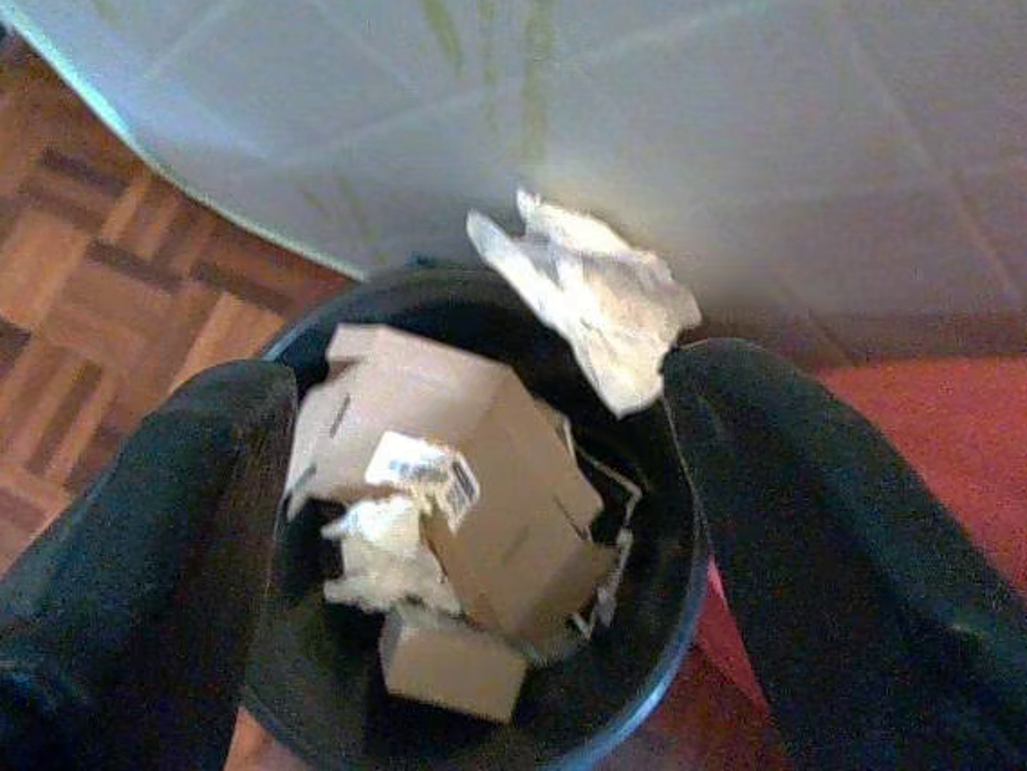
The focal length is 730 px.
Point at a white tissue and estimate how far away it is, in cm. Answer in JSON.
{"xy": [607, 293], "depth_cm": 43.3}
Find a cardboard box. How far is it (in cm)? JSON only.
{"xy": [522, 562], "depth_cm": 50.2}
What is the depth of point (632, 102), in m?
0.316
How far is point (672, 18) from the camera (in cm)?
26.5
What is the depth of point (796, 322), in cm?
44.0
